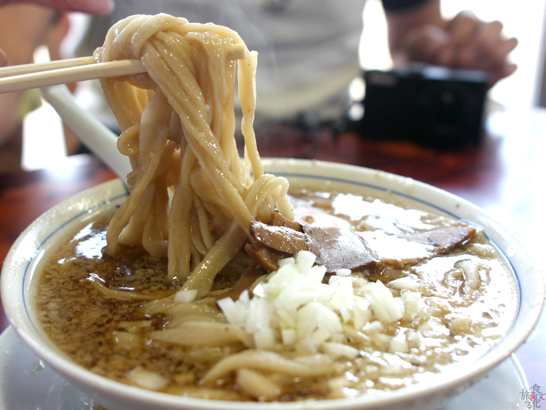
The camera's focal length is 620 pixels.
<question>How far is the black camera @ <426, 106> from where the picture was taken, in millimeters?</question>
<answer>507 mm.</answer>
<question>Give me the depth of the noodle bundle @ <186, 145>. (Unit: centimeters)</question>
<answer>26.7 cm.</answer>
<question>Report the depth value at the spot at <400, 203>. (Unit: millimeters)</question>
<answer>325 mm.</answer>
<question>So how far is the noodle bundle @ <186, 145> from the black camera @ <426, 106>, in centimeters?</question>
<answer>29.4 cm.</answer>
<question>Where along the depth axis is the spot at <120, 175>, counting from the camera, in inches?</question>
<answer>12.6 in.</answer>
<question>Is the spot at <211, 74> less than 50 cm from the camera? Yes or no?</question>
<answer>Yes.</answer>
